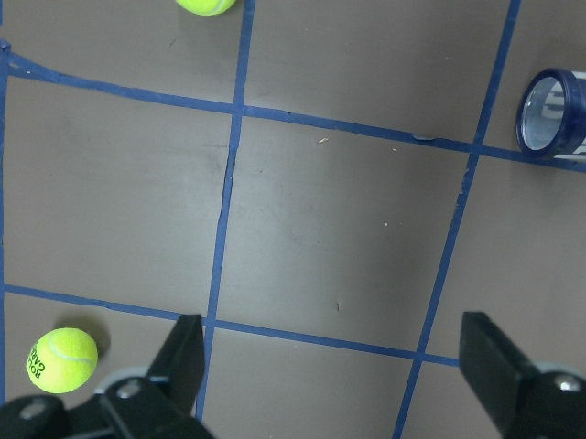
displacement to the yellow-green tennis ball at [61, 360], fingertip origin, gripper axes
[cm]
Left by 26.1 cm / down by 16.2 cm / forward by 24.4 cm.
